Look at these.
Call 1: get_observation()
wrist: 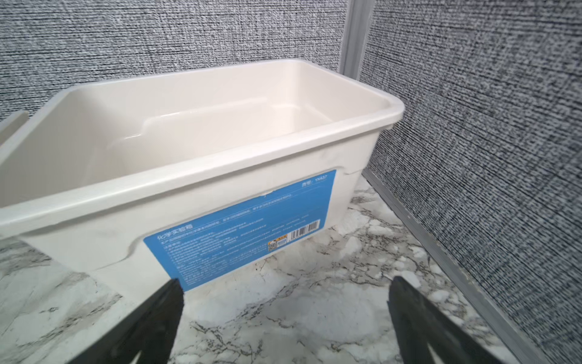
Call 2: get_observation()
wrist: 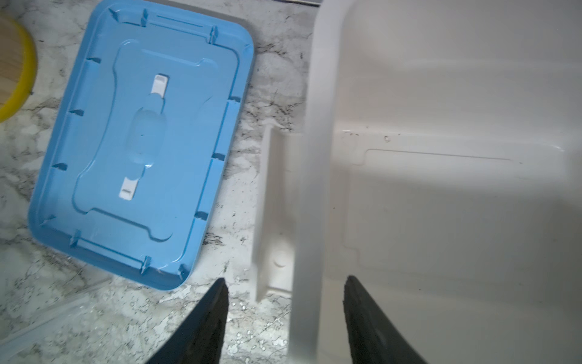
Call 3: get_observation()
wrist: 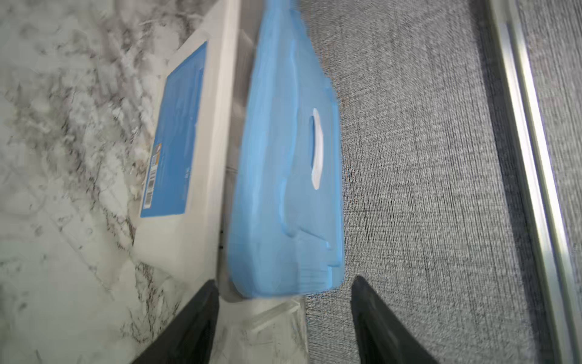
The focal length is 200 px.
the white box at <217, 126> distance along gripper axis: 11.0 cm
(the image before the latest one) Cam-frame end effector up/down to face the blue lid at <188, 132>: Up
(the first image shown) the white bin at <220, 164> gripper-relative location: Left: 3.8 cm, up: 3.4 cm, forward: 5.8 cm
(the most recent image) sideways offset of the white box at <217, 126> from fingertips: Left: 5.2 cm
